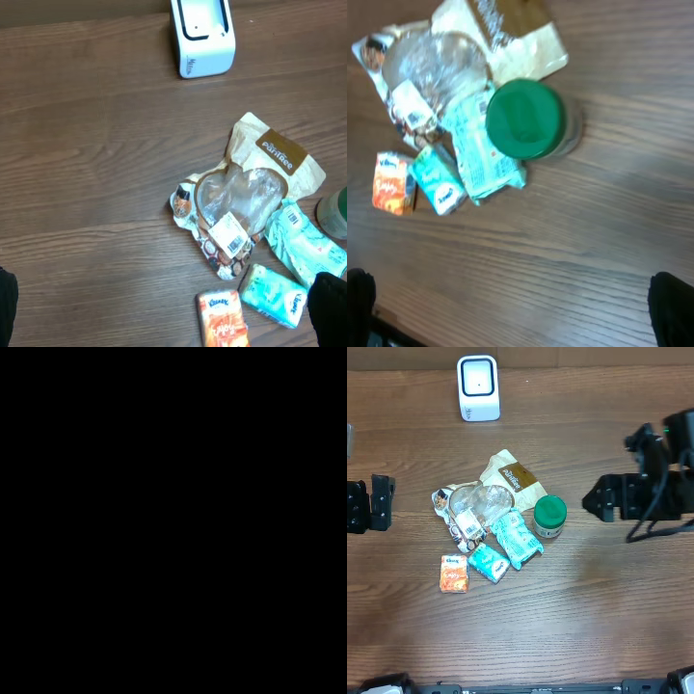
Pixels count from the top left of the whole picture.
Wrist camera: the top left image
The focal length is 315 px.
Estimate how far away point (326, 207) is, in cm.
42.6
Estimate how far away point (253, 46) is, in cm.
55.6
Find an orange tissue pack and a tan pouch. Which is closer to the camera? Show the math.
Orange tissue pack: at (222, 318), depth ≈ 38.2 cm
Tan pouch: at (274, 153), depth ≈ 44.8 cm
Comparison: 38.2 < 44.8
Answer: orange tissue pack
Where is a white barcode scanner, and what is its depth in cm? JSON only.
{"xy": [202, 36], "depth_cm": 47.7}
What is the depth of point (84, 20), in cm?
56.9
